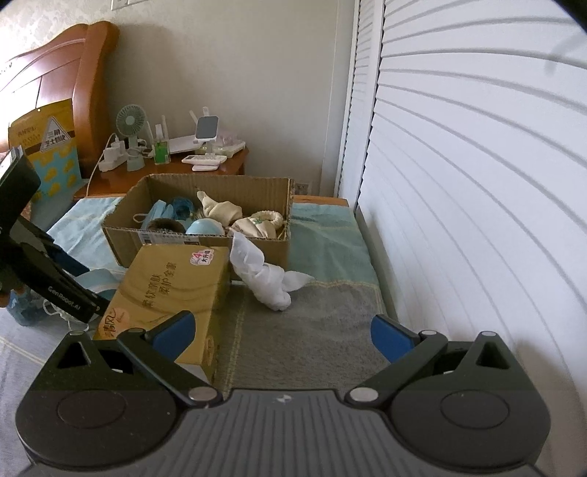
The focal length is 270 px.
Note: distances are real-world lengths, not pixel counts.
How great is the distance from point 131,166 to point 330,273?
73.9 centimetres

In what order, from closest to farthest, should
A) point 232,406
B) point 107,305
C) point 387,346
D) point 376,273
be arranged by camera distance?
point 232,406 → point 387,346 → point 107,305 → point 376,273

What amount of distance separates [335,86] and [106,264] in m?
0.838

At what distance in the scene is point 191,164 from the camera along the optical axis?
0.761 m

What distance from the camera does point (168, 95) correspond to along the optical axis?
0.812 metres

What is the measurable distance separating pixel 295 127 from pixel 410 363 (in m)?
0.949

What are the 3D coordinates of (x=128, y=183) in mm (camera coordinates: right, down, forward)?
(-438, -195, 667)

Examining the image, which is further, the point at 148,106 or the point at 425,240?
the point at 148,106

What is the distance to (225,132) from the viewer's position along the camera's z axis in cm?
81.8

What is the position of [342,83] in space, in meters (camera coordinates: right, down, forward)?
(0.194, -0.555, 0.765)

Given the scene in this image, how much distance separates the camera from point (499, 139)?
12.1 centimetres

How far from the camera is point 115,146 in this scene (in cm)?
74.4

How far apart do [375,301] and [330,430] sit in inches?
10.14

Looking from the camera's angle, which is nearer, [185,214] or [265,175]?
[185,214]

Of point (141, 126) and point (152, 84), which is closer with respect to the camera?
point (141, 126)

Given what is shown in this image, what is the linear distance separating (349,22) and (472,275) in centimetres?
88.8

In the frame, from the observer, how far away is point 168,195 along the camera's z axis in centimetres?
38.6

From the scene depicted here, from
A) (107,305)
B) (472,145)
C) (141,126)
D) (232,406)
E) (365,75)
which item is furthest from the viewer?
(141,126)

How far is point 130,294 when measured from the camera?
0.202 m

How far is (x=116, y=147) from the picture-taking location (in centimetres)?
74.4

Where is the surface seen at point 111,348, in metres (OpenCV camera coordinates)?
(-0.055, 0.030, 0.071)

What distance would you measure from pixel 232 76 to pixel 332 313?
2.846 ft

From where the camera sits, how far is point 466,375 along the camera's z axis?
2.23 inches
